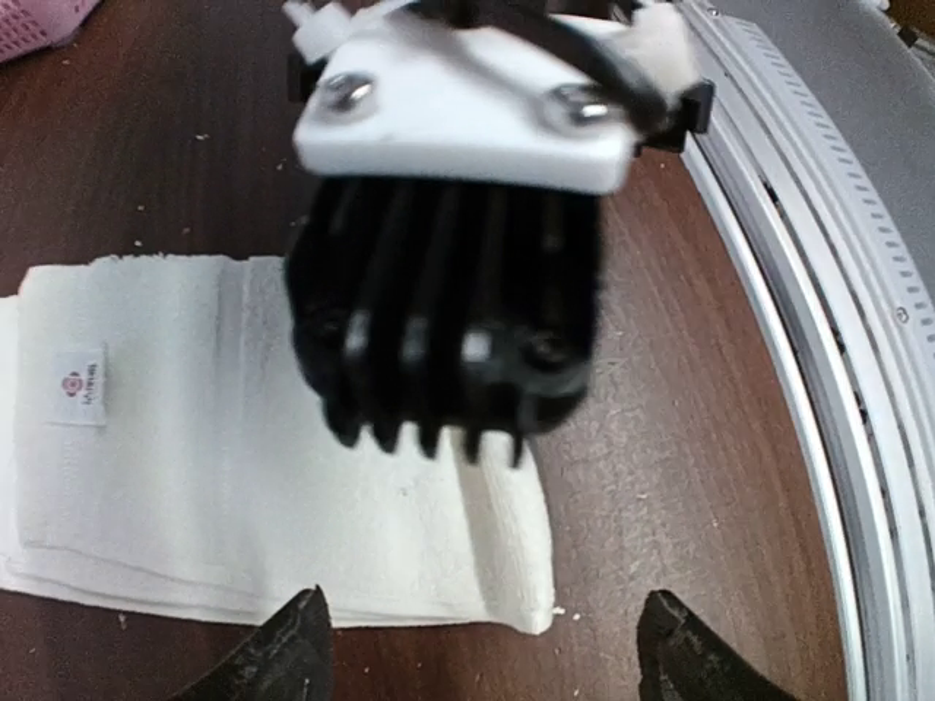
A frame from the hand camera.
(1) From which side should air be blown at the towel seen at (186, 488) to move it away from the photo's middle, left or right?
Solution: Right
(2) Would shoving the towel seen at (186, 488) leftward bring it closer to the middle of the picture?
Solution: No
